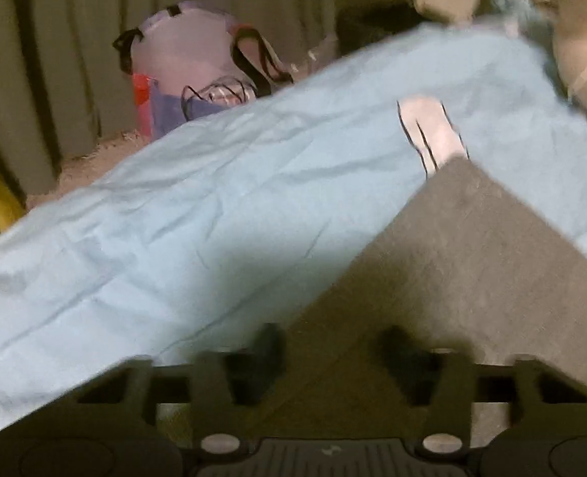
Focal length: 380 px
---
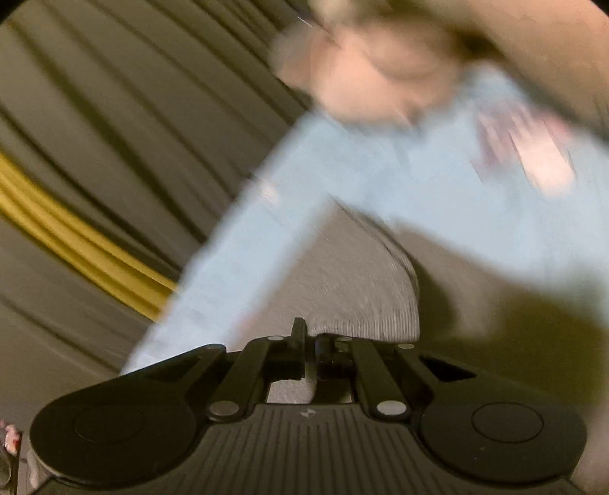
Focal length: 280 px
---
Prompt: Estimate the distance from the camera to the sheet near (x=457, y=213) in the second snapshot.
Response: 21.6 centimeters.

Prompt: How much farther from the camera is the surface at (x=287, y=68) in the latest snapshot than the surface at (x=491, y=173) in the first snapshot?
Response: 18.3 centimeters.

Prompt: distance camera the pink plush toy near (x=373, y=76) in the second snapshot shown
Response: 28.4 centimeters.

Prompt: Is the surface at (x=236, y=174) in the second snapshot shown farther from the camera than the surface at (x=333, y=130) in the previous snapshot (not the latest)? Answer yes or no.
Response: Yes.

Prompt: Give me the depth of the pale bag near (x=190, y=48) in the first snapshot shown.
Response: 73.1 centimeters.

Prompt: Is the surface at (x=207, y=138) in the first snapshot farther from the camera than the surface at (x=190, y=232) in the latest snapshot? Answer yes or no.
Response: No.

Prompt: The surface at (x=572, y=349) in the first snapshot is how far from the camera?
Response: 13.5 centimeters.

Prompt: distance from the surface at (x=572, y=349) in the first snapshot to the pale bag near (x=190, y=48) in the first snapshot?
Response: 84.0 centimeters.

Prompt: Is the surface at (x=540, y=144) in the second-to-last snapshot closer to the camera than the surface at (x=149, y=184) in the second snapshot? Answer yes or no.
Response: Yes.

